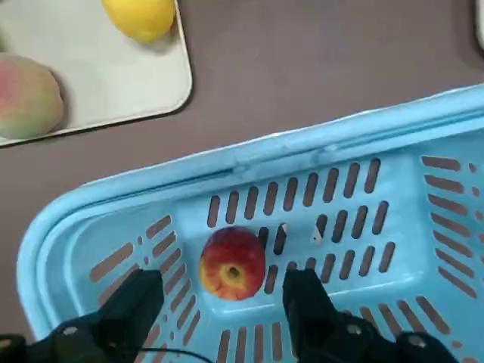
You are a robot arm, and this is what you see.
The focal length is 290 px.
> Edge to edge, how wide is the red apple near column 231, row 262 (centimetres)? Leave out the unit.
6
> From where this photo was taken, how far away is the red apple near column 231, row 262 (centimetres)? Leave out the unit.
27
